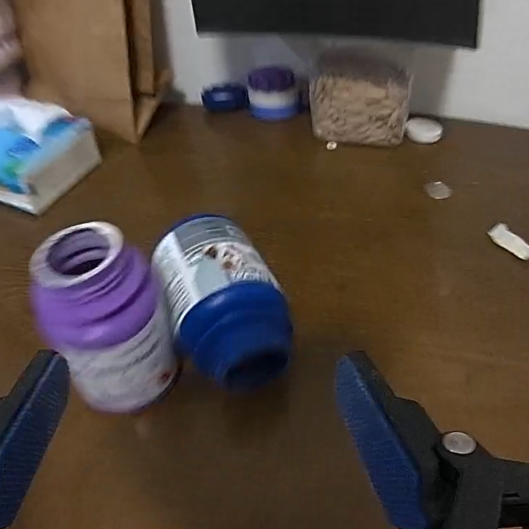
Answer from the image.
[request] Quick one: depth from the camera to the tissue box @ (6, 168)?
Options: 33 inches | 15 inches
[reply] 15 inches
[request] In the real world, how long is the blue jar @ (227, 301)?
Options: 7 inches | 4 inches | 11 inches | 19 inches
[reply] 4 inches
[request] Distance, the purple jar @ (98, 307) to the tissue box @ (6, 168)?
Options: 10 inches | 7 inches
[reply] 10 inches
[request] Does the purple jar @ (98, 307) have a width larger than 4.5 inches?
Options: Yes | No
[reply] No
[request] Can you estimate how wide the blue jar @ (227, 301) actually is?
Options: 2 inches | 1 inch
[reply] 2 inches
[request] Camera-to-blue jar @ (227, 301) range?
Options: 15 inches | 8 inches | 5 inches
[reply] 8 inches
